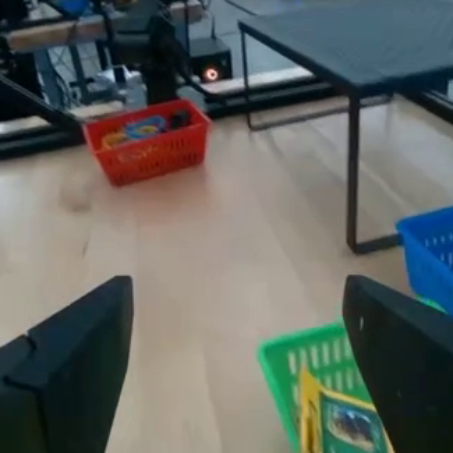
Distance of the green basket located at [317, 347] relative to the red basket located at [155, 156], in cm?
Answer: 35.6 centimetres
